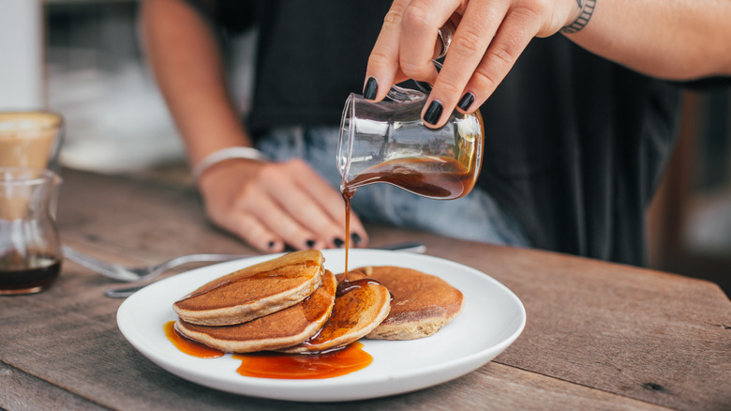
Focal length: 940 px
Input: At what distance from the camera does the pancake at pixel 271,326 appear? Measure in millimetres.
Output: 569 mm, roughly.
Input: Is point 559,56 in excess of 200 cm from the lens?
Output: No
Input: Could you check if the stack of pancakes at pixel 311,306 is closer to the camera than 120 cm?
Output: Yes
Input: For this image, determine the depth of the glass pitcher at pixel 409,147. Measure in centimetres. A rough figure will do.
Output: Roughly 60 cm from the viewpoint.
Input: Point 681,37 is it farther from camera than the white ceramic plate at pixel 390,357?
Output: Yes
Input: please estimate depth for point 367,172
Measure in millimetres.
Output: It's roughly 617 mm from the lens.
